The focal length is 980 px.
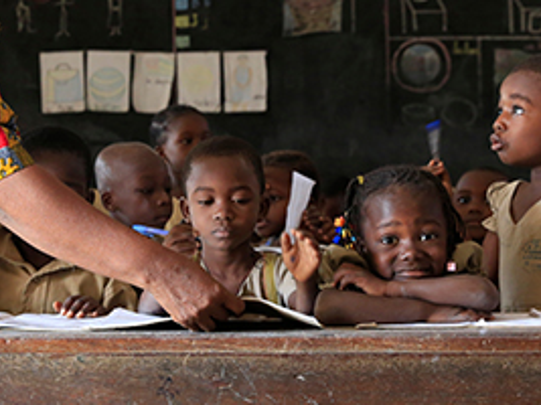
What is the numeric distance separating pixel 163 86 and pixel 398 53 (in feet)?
5.61

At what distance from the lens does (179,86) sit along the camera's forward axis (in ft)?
23.2

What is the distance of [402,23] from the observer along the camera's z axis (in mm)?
7120

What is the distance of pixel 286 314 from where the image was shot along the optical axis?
1.42 meters

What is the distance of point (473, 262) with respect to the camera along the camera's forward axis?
2.02 metres

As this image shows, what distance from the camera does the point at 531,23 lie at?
7115 millimetres

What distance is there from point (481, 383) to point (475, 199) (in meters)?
2.19

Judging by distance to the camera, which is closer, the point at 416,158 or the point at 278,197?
the point at 278,197

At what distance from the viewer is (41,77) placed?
6981mm

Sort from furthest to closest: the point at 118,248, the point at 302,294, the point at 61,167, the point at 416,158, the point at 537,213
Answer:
the point at 416,158, the point at 61,167, the point at 537,213, the point at 302,294, the point at 118,248

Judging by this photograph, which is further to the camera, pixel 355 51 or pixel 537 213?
pixel 355 51

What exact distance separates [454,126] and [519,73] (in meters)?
4.85

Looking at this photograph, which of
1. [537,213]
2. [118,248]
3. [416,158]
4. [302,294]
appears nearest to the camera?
[118,248]

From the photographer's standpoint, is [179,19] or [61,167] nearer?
[61,167]

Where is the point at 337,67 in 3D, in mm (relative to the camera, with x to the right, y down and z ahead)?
(482, -971, 7097)

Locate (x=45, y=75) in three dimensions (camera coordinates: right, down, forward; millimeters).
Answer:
(-1597, -900, 6981)

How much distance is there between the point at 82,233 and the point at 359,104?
5.80 metres

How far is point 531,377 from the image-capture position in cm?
123

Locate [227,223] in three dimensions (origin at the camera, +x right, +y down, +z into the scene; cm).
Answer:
(-9, 5, 218)

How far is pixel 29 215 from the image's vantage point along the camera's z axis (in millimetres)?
1419

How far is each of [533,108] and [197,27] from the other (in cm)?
506

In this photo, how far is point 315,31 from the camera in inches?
280

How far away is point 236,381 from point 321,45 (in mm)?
6040
